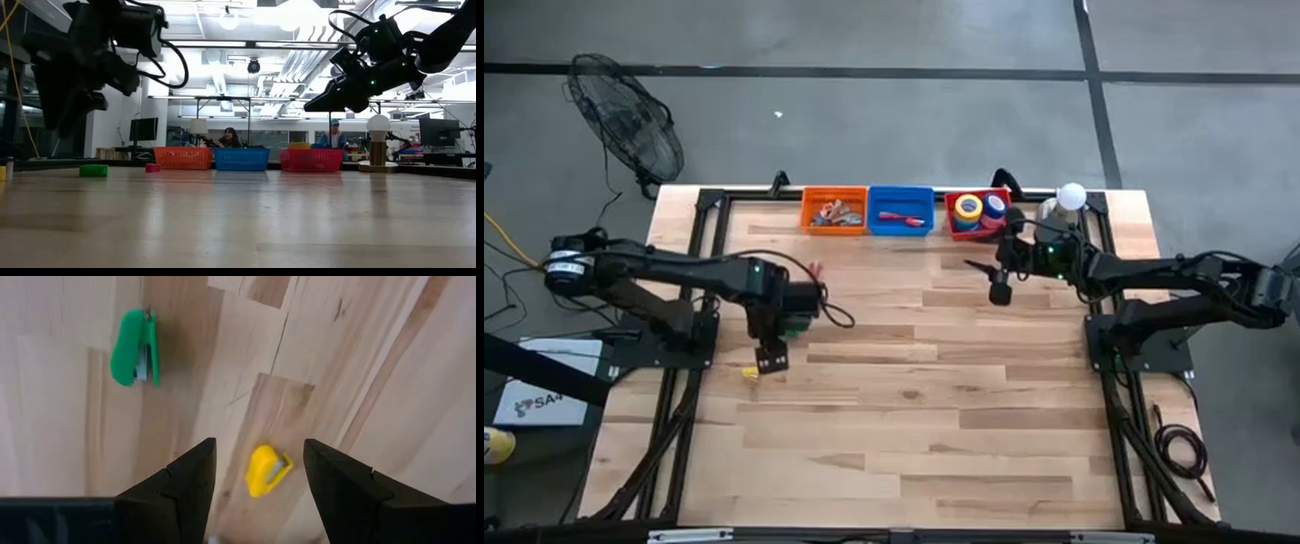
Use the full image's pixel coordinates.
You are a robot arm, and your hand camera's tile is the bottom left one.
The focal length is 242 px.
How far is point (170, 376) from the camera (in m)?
0.15
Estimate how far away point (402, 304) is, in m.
0.16
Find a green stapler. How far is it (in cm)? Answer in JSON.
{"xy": [135, 348], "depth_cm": 12.0}
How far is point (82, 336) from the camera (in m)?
0.13
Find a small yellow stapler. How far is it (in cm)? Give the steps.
Location: (266, 470)
Edges: (249, 456), (277, 483)
Size in the image = sqrt((277 - 249)^2 + (483 - 456)^2) = 39 px
True size ≈ 2.9 cm
Depth = focal length * true size / size in the image = 242 * 2.9 / 39 = 18.0 cm
